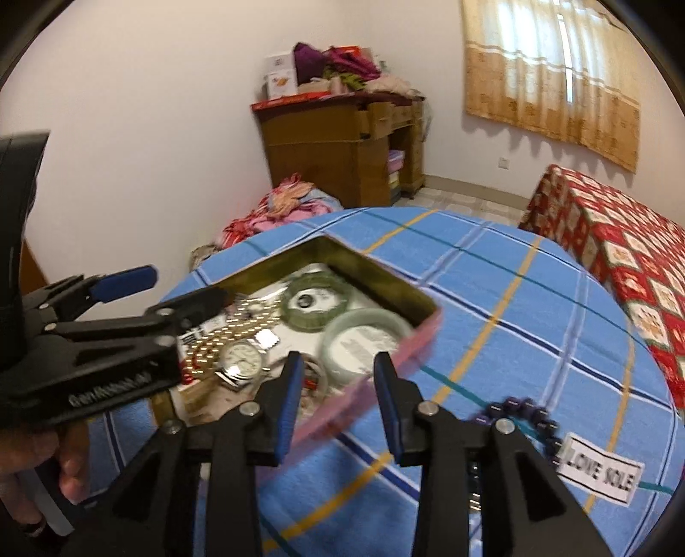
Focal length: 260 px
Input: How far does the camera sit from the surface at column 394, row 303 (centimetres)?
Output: ~21.2 centimetres
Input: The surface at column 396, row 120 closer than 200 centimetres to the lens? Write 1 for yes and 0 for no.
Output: 1
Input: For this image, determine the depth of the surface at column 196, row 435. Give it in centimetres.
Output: ~6.6 centimetres
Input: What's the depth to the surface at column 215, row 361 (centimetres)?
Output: ~18.8 centimetres
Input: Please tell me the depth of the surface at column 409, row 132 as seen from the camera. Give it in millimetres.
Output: ~1499 millimetres
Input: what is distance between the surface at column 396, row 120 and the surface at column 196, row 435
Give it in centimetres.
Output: ~165.5 centimetres
